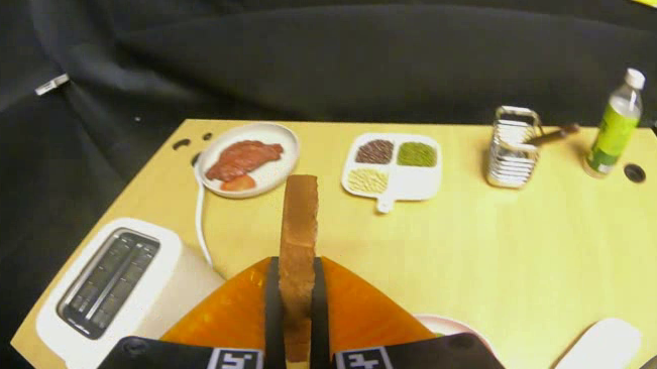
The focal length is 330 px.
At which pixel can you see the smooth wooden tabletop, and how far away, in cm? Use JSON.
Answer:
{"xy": [514, 250], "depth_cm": 39.4}

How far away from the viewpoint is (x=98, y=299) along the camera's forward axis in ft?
0.777

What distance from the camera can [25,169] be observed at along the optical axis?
603 millimetres

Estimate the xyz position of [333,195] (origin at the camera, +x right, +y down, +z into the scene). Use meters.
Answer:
(0.008, 0.020, 0.536)

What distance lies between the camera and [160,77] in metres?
0.733

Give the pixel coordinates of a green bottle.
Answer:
[615, 131]

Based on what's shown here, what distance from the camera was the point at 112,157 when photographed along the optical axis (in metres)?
0.883

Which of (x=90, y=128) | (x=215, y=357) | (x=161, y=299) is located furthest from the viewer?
(x=90, y=128)

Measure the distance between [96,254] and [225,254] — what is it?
214 mm

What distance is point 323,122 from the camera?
0.743m

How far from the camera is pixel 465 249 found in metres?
0.414

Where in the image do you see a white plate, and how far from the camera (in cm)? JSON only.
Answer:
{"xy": [248, 160], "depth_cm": 60.6}

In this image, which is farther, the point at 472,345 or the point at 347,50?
the point at 347,50

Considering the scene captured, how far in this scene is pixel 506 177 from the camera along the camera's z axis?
0.465 meters

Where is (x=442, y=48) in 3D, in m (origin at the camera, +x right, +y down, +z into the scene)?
(0.220, -0.281, 0.544)

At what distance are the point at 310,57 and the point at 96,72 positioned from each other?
2.000ft

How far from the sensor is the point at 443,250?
0.421 m

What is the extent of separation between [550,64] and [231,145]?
0.688 meters

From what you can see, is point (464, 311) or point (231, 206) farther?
point (231, 206)

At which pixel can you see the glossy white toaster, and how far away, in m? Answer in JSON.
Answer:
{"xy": [112, 290], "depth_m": 0.246}

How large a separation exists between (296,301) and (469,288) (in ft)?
1.075
